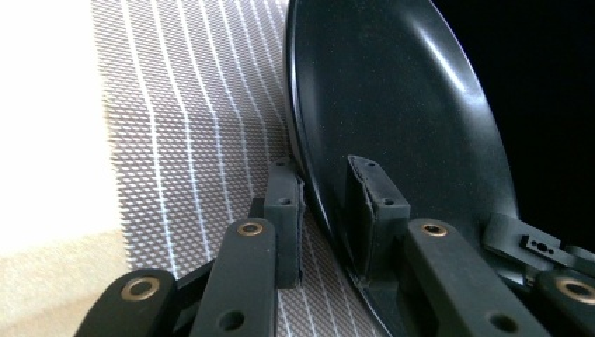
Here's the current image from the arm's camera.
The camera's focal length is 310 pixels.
The mat at (181, 141) is how far from the camera in cm? Format: JSON

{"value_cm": 11.9}

What's the additional depth of the spot at pixel (486, 238) compared with the spot at pixel (320, 195) in cm? Format: JSON

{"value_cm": 10.0}

Does the gap between the lens and the spot at pixel (143, 153) exceed 5.7 cm? Format: JSON

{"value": true}

Which of the spot at pixel (448, 238) and the spot at pixel (250, 94) is at the greater distance from the camera? Format: JSON

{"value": "spot at pixel (250, 94)"}

Of the spot at pixel (538, 143) and the spot at pixel (176, 186), which is a longer way from the camera? Format: JSON

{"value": "spot at pixel (538, 143)"}

